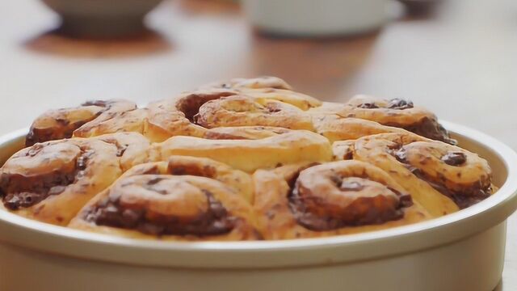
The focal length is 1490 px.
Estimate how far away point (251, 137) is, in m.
0.631
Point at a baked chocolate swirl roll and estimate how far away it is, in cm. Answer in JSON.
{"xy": [174, 204], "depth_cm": 56.9}
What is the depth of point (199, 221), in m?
0.570
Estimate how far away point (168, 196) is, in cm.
57.2
